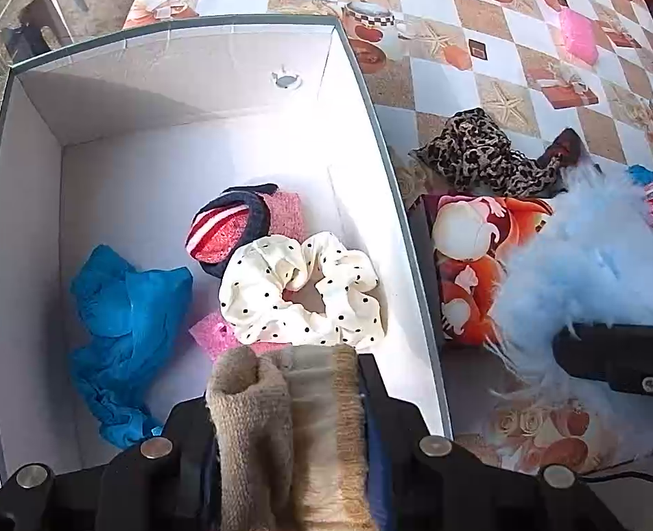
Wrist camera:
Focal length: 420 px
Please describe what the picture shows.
A gripper holds a piece of tan fabric over a white box containing a scrunchie and other fabric items, with more cloths lying on a patterned tablecloth beside it.

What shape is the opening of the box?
The opening of the box is rectangular.

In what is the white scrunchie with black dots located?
In the white box

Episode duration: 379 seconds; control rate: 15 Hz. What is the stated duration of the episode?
379 seconds

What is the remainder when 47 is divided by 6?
5

Depth of the white box at [195, 68] from the viewer (centimetres)? Use a full sentence.
The camera sees the white box at [195, 68] at a depth of 23.9 cm.

